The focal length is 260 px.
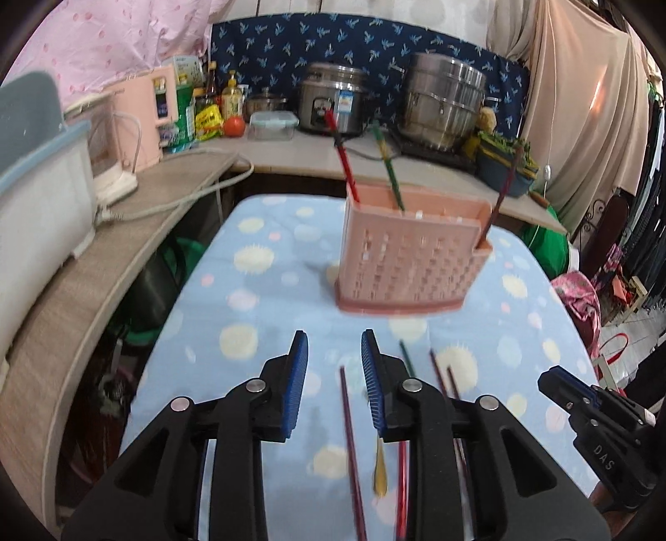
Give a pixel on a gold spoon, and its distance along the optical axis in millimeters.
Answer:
(380,479), 173 millimeters

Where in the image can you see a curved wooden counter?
(83, 283)

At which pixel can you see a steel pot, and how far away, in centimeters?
(446, 104), 59.2 centimeters

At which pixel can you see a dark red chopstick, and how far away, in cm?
(352,450), 19.6 cm

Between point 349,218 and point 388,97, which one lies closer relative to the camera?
point 349,218

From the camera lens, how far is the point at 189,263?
0.603 meters

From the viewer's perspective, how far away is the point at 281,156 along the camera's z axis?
607mm

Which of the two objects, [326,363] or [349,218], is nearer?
[349,218]

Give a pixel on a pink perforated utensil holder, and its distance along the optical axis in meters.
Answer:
[406, 260], 0.263 meters

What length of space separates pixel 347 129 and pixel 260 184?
383 mm

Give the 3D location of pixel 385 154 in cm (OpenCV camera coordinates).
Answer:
(5.2, -11.8, 24.0)

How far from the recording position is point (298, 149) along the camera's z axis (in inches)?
25.96

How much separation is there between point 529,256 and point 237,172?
0.737 meters

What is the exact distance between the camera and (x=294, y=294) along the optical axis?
33.1 centimetres

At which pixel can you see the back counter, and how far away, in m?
(316, 154), 0.638 m

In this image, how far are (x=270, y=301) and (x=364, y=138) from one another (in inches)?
29.93

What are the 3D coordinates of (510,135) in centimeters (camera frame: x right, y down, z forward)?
(78.5, -60.0, 82.4)

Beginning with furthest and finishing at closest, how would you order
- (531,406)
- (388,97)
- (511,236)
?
(388,97) > (511,236) > (531,406)

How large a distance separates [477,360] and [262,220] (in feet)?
1.371

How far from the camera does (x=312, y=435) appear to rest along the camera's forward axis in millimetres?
205

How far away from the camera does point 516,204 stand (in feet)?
2.121

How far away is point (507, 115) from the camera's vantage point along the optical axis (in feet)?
2.556

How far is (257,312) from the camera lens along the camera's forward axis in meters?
0.304
